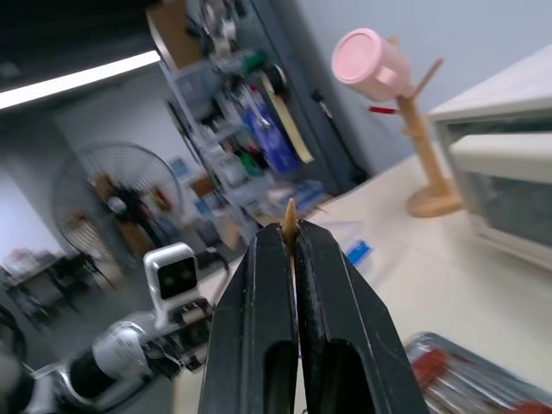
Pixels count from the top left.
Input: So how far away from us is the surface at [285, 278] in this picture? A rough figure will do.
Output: about 69 mm
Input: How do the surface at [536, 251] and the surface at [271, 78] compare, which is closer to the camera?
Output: the surface at [536, 251]
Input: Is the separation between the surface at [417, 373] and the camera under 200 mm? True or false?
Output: false
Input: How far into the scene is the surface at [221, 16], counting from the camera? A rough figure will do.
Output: about 1373 mm
